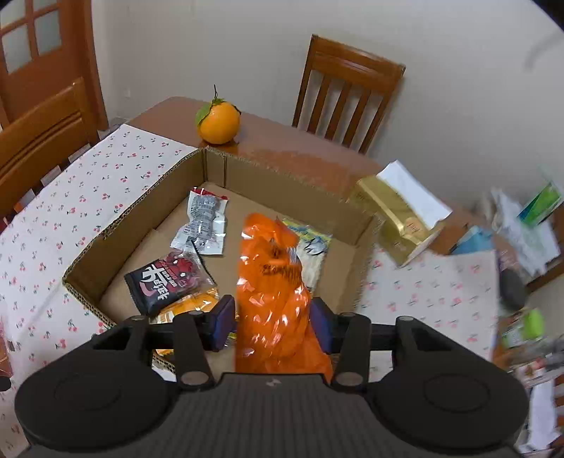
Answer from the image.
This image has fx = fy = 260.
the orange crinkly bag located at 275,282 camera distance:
139mm.
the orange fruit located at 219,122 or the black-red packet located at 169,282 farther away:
The orange fruit.
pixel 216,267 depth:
301mm.
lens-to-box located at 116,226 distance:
245mm.
